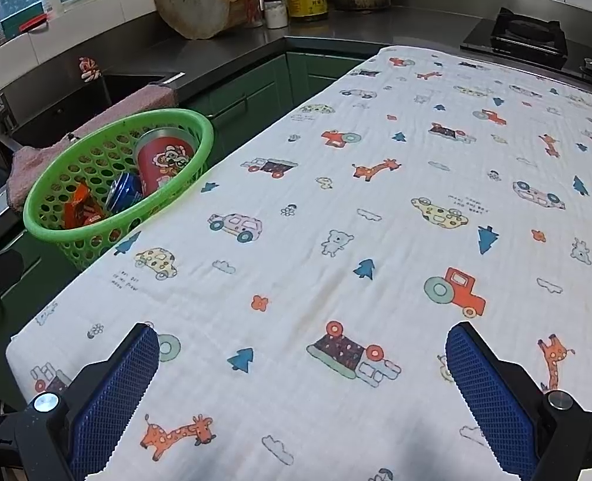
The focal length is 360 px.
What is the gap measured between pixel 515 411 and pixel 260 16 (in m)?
1.129

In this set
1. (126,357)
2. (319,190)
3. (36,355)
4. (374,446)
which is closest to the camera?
(126,357)

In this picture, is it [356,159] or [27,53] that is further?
[27,53]

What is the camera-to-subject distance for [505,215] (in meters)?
0.273

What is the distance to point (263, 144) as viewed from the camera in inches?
15.71

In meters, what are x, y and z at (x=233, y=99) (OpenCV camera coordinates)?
(-0.144, -0.324, 0.781)

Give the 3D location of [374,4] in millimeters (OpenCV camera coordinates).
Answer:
(247, -741, 946)

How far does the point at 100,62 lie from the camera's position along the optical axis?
0.898m

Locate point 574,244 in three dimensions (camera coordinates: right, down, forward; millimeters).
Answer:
(233, 6, 238)

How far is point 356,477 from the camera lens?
0.159 meters

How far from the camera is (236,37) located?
88.7 centimetres

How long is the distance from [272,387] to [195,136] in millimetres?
362

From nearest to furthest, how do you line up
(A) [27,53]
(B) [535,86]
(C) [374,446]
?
1. (C) [374,446]
2. (B) [535,86]
3. (A) [27,53]

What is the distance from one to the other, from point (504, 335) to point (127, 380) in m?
0.215

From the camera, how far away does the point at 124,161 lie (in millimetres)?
521

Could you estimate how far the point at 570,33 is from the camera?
2.424 feet

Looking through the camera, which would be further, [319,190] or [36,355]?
[319,190]

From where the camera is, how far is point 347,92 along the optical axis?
48.1 cm

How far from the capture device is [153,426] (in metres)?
0.189

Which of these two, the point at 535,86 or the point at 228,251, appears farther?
the point at 535,86

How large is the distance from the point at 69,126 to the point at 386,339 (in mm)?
977

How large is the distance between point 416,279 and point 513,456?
0.186 metres

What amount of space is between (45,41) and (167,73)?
468mm
